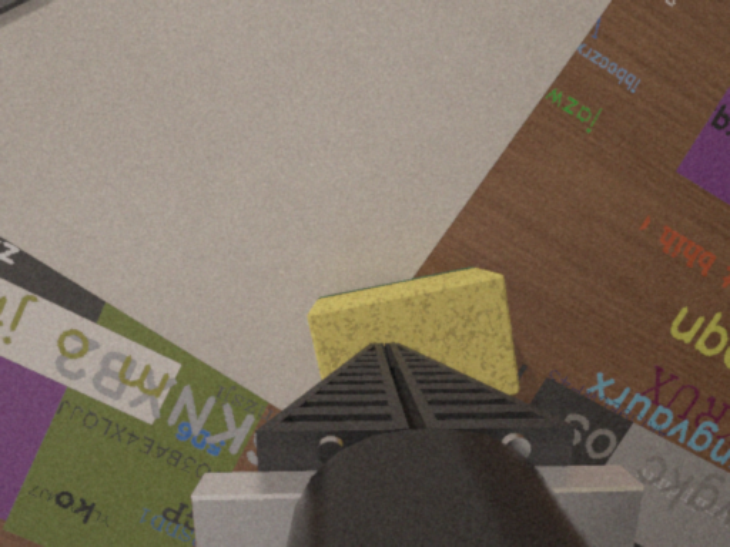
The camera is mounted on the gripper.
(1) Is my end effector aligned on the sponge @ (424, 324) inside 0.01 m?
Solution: no
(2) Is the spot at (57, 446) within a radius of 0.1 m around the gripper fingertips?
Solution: no
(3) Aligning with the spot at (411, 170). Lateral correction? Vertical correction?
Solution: right 0.020 m; up 0.092 m
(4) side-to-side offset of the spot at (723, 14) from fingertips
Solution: right 0.198 m
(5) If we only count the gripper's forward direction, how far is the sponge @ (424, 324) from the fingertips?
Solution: ~0.015 m
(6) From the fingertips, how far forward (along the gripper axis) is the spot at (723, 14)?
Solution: ~0.059 m
